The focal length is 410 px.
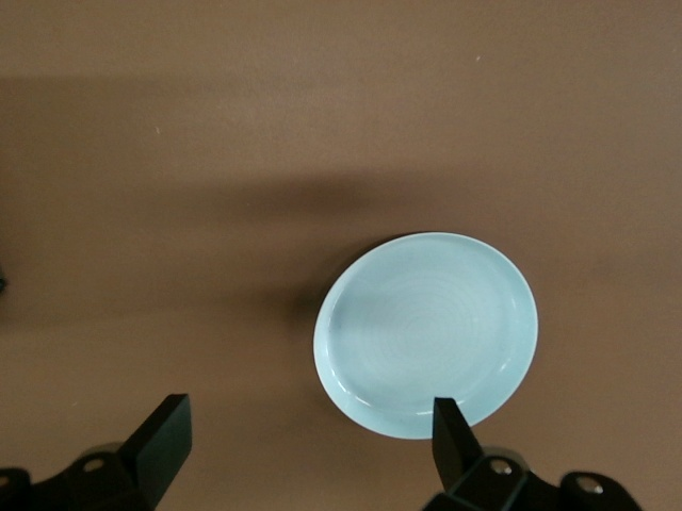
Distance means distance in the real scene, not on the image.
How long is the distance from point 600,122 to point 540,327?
6.77 inches

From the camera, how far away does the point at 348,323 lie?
0.340 m

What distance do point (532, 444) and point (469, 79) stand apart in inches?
13.14

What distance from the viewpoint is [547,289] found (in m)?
0.348

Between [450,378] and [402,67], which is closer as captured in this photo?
[402,67]

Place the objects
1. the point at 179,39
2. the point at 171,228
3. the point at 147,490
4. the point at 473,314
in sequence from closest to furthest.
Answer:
the point at 147,490 → the point at 179,39 → the point at 171,228 → the point at 473,314

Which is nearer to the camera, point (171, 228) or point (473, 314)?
point (171, 228)

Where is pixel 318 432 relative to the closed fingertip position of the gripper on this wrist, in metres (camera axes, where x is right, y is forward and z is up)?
(-0.012, 0.207, -0.099)

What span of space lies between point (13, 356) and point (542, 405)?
0.459 metres

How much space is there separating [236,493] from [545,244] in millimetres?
355

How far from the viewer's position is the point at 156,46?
27.8 centimetres

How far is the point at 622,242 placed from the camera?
1.117 feet

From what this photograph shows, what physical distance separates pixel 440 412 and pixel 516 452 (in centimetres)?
32.0

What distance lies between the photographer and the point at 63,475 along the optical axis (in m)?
0.103

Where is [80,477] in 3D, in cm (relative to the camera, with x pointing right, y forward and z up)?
(-6.5, 10.0, -5.4)

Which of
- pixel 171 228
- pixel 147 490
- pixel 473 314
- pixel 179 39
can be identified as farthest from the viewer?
pixel 473 314

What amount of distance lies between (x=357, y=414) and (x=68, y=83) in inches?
13.13

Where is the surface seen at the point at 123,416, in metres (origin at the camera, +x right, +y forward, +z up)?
(-0.191, 0.353, -0.138)

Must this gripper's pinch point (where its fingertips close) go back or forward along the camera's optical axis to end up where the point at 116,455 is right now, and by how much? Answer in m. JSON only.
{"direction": "back", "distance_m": 0.053}

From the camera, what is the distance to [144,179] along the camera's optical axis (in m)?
0.302

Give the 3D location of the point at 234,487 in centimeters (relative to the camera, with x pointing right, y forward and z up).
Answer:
(-10.1, 38.0, -21.4)

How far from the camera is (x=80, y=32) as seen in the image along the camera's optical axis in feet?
0.896

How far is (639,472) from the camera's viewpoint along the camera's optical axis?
0.408 meters

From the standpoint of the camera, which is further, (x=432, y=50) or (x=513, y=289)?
(x=513, y=289)

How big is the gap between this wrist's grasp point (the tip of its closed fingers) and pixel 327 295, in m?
0.157

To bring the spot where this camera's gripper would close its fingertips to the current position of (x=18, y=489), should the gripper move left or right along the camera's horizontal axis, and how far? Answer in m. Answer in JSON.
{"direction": "left", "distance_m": 0.067}

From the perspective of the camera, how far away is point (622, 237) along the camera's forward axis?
340mm
